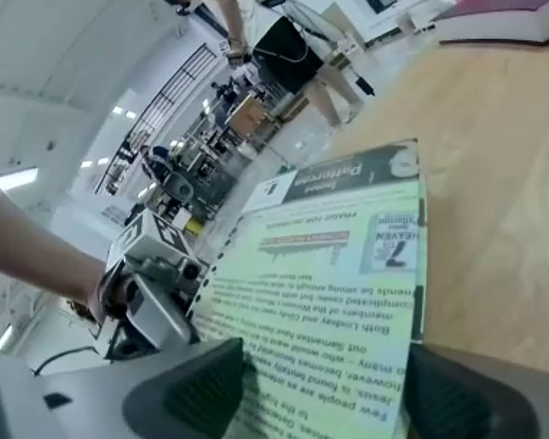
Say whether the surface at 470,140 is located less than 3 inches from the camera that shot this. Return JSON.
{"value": false}
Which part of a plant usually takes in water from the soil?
The roots
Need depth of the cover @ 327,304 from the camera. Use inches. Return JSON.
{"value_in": 3.7}
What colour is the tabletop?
Light wood brown
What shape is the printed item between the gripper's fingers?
It is rectangular.
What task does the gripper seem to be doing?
Picking up or moving a book
